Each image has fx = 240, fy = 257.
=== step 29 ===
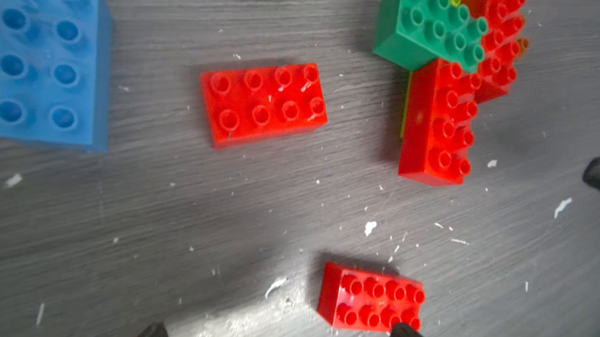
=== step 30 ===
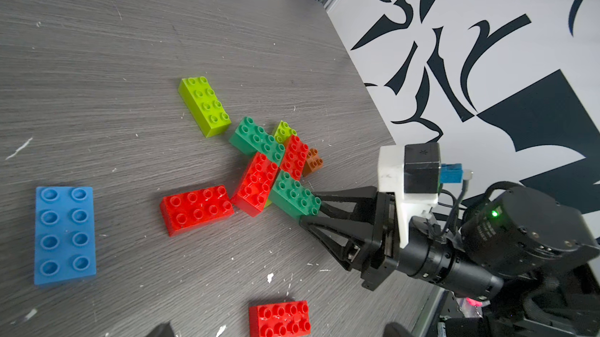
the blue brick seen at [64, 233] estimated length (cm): 6.3
